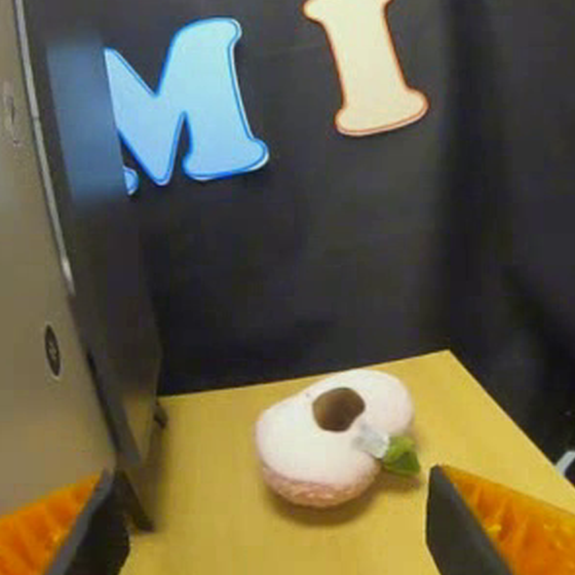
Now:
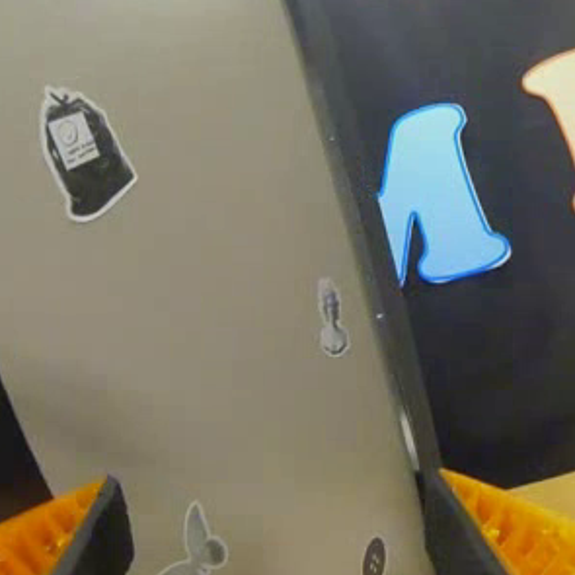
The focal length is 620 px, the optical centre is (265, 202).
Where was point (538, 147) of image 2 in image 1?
[309, 66]
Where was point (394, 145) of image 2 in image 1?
[174, 52]
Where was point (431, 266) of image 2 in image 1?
[195, 164]
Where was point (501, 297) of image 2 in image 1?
[258, 198]
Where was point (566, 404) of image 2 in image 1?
[314, 309]
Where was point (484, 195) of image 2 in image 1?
[249, 104]
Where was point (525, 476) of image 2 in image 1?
[274, 375]
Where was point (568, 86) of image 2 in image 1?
[345, 15]
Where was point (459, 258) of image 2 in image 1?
[220, 159]
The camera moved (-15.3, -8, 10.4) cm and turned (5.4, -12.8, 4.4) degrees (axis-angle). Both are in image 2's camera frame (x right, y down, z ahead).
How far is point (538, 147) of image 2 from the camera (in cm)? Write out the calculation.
Same point in image 1: (309, 66)
Lens distortion: too large to triangulate
Depth by eye ≈ 92.4 cm
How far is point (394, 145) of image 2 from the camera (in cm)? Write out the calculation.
Same point in image 1: (174, 52)
Lens distortion: too large to triangulate
Depth by eye ≈ 97.1 cm
